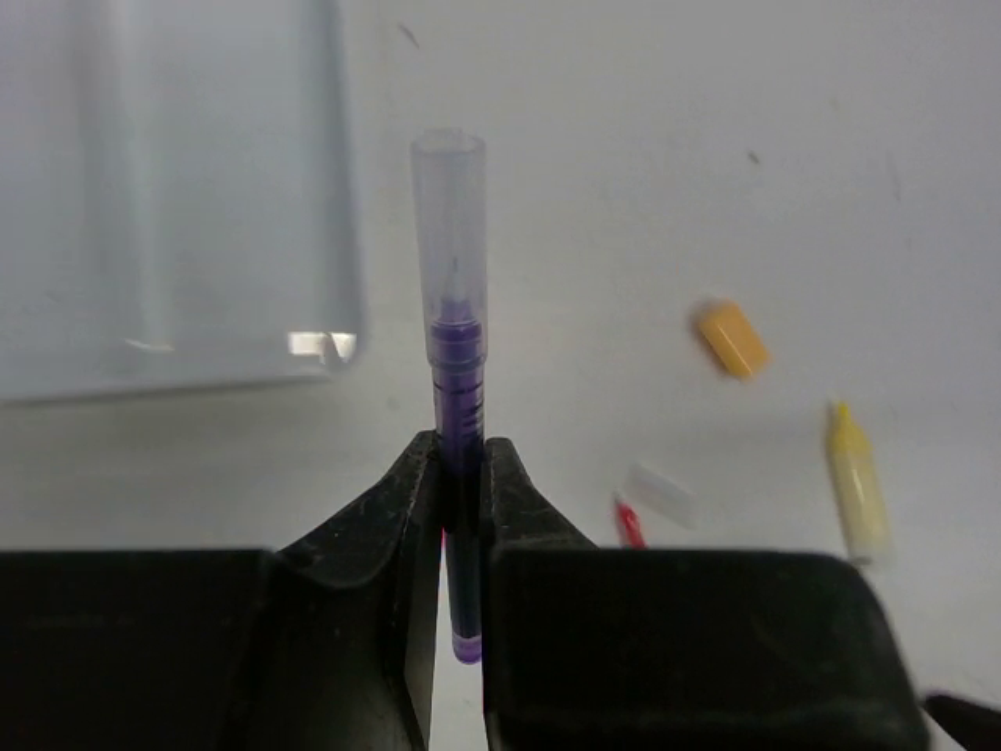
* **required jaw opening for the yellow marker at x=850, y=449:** 2.3 centimeters.
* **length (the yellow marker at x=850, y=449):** 9.7 centimeters.
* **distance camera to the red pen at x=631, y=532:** 31.9 centimeters.
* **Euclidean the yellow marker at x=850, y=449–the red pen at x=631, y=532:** 14.7 centimeters.
